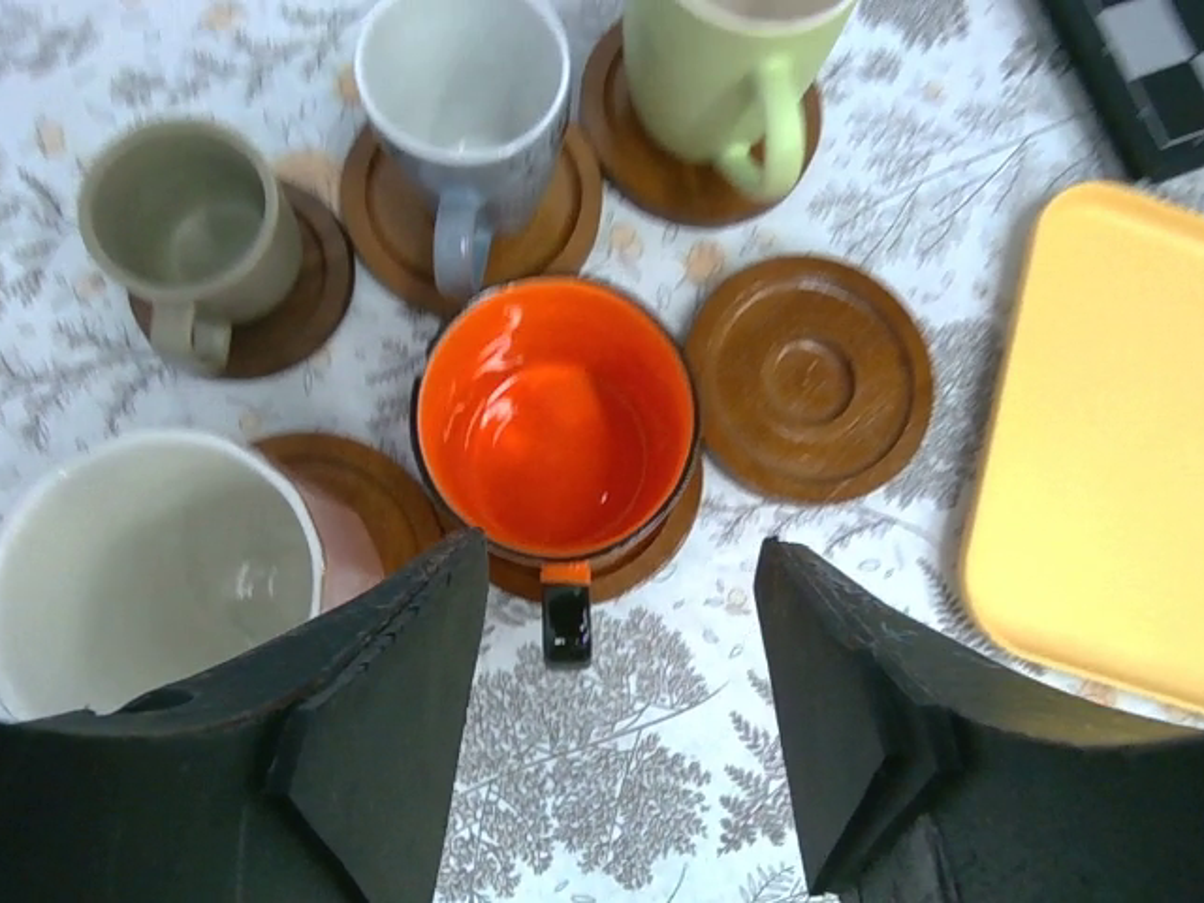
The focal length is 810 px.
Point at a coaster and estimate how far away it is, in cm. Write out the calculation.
Location: (804, 347)
Edge pixels: (787, 257), (838, 500)
Size in pixels = √((838 - 787)² + (500 - 257)²) = 248 px
True size ≈ 10.7 cm
Depth = focal length × true size / size in pixels = 810 × 10.7 / 248 = 34.9 cm
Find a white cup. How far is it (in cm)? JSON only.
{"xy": [174, 554], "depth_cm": 26.0}
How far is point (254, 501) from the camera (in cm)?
25.1
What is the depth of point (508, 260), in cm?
33.8
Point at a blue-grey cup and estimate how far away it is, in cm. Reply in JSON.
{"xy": [461, 64], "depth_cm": 29.4}
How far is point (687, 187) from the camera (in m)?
0.351
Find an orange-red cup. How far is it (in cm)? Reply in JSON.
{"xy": [555, 394], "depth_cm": 32.6}
